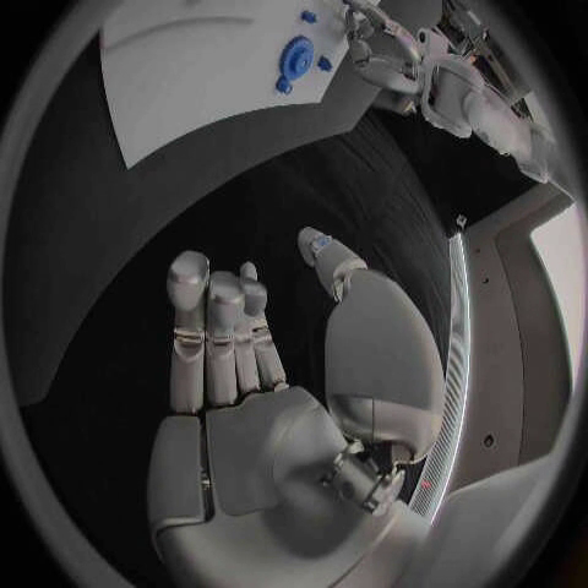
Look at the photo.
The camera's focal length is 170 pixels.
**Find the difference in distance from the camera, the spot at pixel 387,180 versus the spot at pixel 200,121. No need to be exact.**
1.3 metres

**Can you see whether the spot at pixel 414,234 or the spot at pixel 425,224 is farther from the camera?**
The spot at pixel 425,224

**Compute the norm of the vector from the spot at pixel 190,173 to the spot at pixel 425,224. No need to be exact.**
2.7 metres

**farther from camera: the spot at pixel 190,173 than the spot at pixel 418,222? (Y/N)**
N

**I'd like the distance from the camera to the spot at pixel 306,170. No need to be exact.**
0.9 metres

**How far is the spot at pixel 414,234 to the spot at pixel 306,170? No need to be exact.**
1.5 metres

